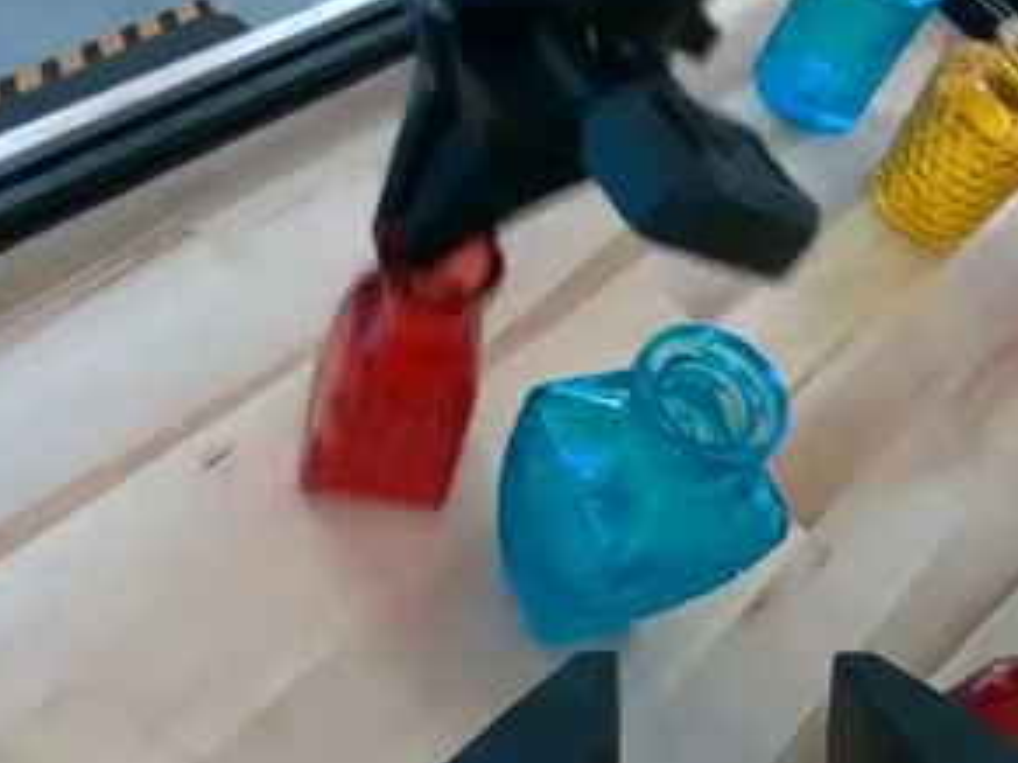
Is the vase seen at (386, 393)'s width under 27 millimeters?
No

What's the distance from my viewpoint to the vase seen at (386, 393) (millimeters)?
Approximately 354 millimeters

